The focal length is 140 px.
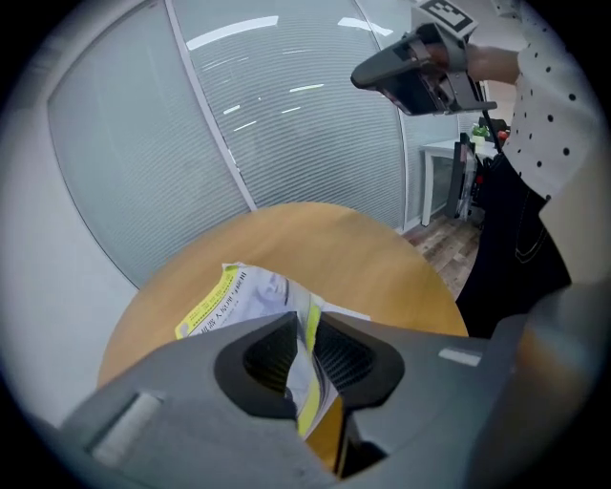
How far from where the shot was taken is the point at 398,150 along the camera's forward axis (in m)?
0.80

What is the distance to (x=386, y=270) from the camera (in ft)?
0.59

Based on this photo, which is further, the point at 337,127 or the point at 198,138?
the point at 337,127

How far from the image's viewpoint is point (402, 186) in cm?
96.1

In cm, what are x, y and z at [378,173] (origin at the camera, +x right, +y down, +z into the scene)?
(49.5, -47.0, 85.1)

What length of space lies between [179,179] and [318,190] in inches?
28.99

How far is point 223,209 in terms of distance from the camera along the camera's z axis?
689 millimetres

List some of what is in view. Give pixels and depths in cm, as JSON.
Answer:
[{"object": "cover", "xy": [239, 296], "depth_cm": 21.9}]

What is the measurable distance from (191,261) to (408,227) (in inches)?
59.64

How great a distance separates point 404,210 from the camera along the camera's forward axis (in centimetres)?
106.0

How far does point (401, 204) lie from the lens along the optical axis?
1.06 m

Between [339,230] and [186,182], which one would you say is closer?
[339,230]

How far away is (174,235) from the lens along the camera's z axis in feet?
2.12

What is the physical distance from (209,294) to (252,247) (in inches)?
5.96

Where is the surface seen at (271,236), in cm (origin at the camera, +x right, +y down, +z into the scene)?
(-8.7, -1.7, 36.9)

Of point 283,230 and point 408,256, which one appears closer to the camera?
point 408,256

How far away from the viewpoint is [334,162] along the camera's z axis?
0.74 m

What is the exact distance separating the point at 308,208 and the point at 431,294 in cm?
38.2
